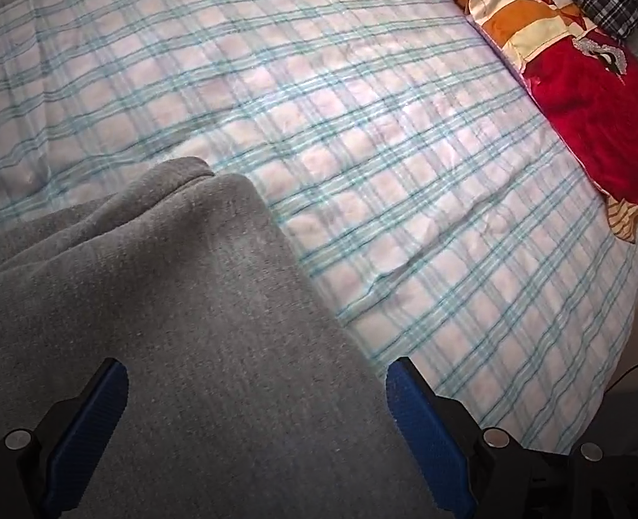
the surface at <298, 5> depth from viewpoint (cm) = 26
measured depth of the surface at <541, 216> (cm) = 26
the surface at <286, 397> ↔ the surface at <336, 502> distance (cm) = 5
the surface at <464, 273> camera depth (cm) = 22
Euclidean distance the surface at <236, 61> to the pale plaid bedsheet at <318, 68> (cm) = 6
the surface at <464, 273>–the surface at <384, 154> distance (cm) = 9
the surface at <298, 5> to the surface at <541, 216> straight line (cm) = 26
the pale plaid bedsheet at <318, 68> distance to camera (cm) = 24
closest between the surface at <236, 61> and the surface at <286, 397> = surface at <286, 397>
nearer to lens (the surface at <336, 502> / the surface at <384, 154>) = surface at <336, 502>
